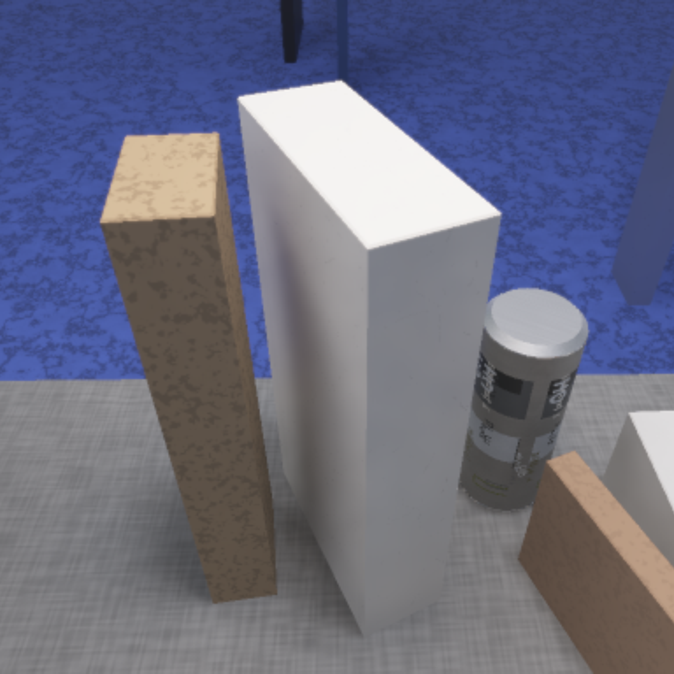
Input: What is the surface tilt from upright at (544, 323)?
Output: about 90 degrees
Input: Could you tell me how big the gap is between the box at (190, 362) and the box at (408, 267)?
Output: about 14 millimetres
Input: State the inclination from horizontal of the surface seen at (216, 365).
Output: about 90 degrees
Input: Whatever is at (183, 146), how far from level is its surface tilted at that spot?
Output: about 0 degrees
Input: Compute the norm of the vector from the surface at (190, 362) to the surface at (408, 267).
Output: about 94 millimetres
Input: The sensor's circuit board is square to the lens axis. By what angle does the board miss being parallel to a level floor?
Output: about 49 degrees
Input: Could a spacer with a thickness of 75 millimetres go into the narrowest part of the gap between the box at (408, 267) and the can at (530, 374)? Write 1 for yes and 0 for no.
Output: 0
